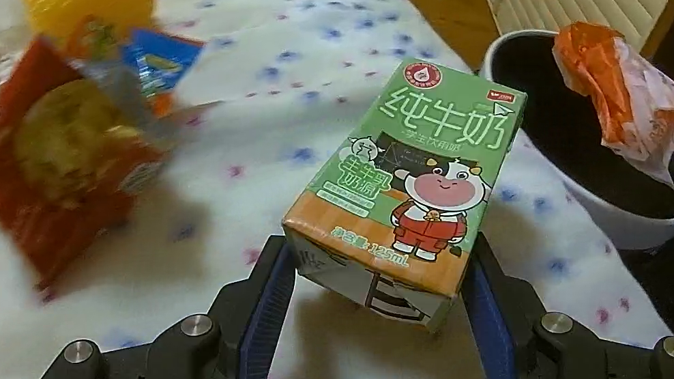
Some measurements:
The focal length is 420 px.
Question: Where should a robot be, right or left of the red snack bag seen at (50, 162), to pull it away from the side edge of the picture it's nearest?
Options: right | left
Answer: right

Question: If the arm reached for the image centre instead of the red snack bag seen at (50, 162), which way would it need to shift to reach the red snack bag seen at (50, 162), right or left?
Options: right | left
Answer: left

